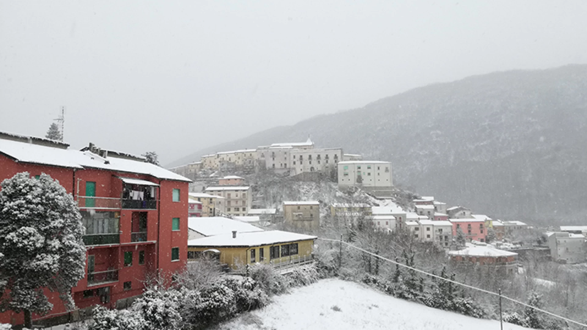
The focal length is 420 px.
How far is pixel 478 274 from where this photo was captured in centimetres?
4297

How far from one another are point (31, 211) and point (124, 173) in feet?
25.2

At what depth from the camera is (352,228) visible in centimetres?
4381

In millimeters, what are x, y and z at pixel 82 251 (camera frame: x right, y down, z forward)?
(-7787, 3204, 15375)

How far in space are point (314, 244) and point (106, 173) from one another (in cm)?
2234

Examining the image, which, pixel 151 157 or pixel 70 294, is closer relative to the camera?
pixel 70 294

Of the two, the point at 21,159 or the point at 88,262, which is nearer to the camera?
the point at 21,159

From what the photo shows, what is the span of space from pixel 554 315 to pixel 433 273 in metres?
9.36

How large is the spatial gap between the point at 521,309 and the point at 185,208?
96.5ft

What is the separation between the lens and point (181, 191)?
25.9m

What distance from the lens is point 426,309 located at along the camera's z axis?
31.8 m

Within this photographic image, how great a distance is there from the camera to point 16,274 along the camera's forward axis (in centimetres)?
1411

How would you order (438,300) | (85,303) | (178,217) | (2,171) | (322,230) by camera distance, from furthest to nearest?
1. (322,230)
2. (438,300)
3. (178,217)
4. (85,303)
5. (2,171)

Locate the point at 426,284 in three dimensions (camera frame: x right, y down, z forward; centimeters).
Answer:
(1125, 1008, 3534)

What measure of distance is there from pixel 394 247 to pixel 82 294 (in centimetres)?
2945

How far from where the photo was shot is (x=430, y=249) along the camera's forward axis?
47594mm

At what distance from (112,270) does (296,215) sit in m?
51.1

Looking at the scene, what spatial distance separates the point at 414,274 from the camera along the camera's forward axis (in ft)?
116

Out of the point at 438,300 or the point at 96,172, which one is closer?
the point at 96,172

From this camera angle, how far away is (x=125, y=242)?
21031 millimetres

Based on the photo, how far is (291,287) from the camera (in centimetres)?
2870

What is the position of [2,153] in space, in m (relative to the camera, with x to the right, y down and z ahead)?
(-11.54, -0.44, 16.58)

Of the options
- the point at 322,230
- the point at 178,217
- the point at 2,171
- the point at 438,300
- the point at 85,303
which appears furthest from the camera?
the point at 322,230
